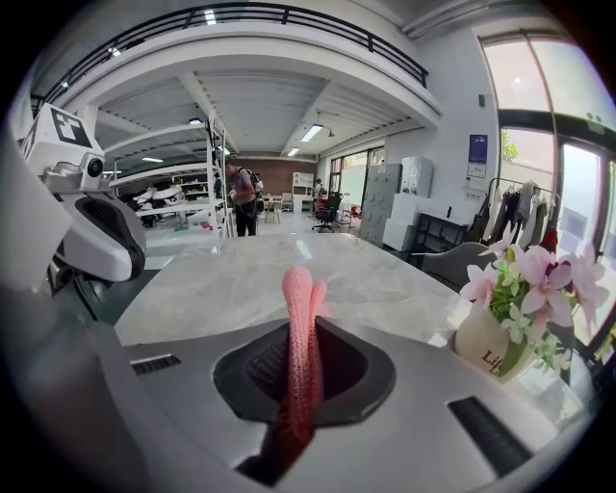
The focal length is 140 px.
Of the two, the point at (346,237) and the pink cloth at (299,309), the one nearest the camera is the pink cloth at (299,309).
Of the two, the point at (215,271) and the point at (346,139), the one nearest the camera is the point at (215,271).
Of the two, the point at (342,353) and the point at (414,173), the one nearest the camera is the point at (342,353).
